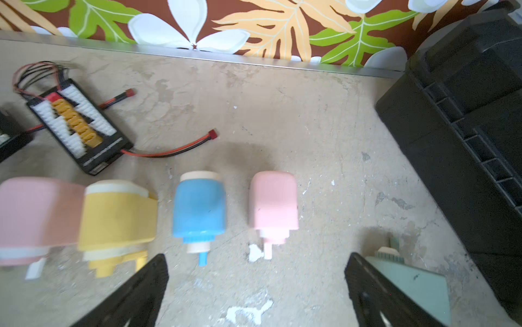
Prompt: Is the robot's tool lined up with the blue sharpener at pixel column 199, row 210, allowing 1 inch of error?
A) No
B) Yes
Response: A

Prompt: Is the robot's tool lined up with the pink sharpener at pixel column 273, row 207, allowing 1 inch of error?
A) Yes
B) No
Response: B

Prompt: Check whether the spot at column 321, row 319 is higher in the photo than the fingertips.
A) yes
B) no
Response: B

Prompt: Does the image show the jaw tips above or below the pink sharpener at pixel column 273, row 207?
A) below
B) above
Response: A

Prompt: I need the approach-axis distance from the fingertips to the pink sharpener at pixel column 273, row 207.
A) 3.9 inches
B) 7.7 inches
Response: A

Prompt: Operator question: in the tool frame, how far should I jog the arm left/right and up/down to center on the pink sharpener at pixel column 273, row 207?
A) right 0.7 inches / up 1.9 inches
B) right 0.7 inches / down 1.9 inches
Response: B

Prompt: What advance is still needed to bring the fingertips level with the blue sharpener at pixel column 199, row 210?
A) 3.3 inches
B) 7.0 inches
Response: A

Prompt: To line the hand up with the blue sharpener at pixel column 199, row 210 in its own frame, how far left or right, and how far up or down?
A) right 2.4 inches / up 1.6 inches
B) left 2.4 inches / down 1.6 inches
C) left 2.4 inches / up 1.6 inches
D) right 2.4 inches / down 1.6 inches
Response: B

